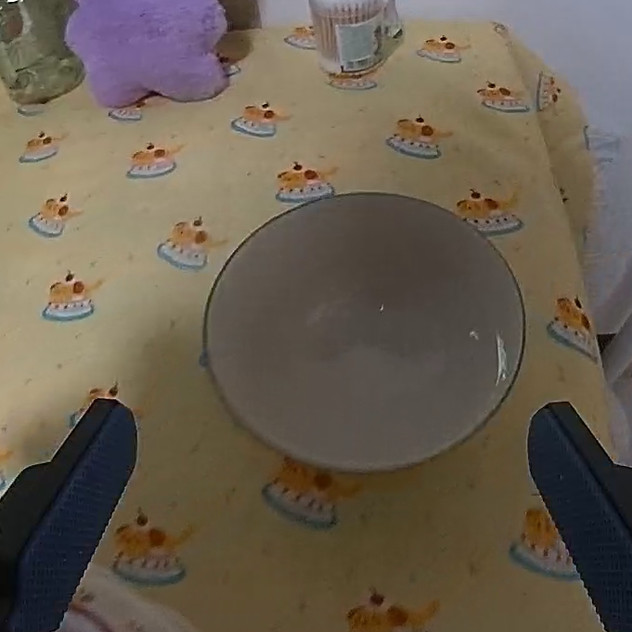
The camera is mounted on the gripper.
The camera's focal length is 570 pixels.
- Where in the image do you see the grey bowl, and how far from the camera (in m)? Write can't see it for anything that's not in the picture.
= x=366, y=328, 0.265 metres
